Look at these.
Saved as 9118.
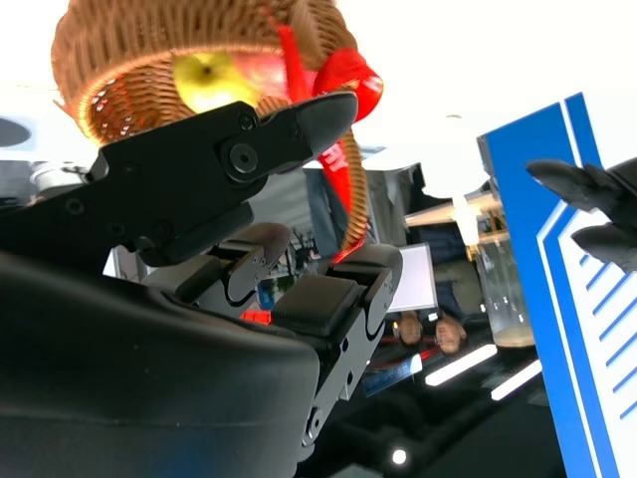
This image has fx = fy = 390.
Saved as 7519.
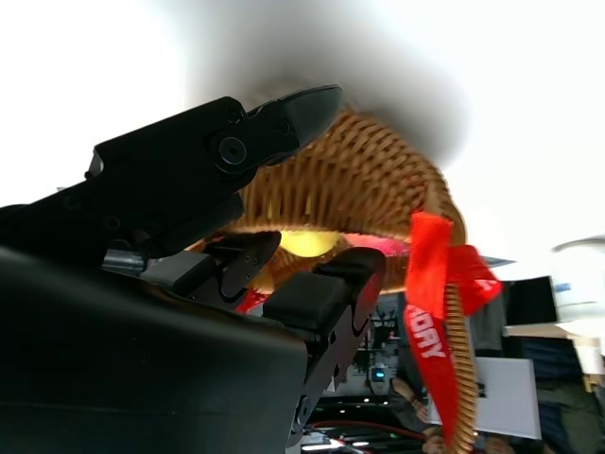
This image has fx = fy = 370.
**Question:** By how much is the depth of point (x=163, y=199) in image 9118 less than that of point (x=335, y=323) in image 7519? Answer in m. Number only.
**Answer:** 0.031

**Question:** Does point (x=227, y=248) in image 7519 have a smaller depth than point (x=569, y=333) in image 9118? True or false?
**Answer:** true

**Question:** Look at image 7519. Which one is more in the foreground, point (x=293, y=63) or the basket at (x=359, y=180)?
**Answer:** basket at (x=359, y=180)

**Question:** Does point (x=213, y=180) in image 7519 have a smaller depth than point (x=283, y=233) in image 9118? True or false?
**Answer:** true

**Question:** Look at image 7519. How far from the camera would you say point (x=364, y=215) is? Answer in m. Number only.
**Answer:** 0.162

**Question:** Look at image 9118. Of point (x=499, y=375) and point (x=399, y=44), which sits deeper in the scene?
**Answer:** point (x=499, y=375)

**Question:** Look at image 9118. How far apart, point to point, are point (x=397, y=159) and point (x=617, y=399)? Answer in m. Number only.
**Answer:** 0.819

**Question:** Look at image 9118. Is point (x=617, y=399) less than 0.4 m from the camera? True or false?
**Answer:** false

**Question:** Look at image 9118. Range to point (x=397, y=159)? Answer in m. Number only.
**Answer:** 0.795

